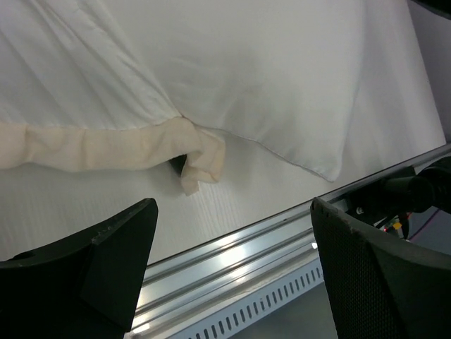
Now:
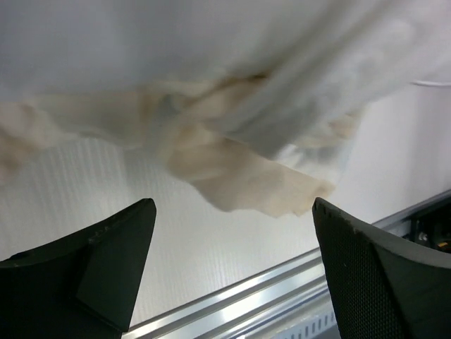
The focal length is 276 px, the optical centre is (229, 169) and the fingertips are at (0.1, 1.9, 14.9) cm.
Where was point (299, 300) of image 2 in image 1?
[276, 257]
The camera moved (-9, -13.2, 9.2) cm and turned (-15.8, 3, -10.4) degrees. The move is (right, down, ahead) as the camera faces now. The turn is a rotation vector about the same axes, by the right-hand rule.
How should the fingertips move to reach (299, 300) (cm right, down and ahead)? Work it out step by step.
Match in image 1: (276, 257)
Lens distortion: small
With the camera's turn undone = (276, 257) rotated by (15.8, -3, 10.4) degrees = (250, 183)
Shift in y = 183 - 300 = -117 px
Pixels from centre = 183 - 169 = 14 px
Depth = (focal length * move down - pixels from centre * move ahead) / shift = (276 * (-13.2) - 14 * 9.2) / (-117) = (-3643.2 - 128.8) / (-117) = -3772 / (-117) = 32.2 cm
Right of the camera = (x - centre x) * depth / focal length = (299 - 229) * 32.2 / 276 = 8.2 cm
Down from the camera = (y - centre y) * depth / focal length = (300 - 169) * 32.2 / 276 = 15.3 cm
Offset = (right, down, depth) - fingertips = (8.2, 15.3, 32.2) - (0.1, 1.9, 14.9) = (8.1, 13.4, 17.3) cm
Between the fingers? no
